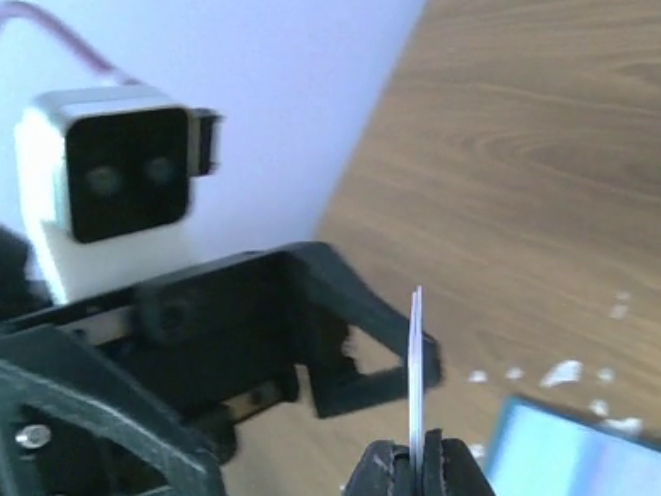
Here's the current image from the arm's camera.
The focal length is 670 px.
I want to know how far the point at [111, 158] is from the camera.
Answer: 20.6 centimeters from the camera.
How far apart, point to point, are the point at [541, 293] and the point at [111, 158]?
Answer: It comes to 31.6 centimeters.
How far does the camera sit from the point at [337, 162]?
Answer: Somewhere near 81.4 centimeters.
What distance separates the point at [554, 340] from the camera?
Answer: It's 41.2 centimeters away.
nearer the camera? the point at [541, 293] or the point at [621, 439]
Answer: The point at [621, 439] is the nearer one.
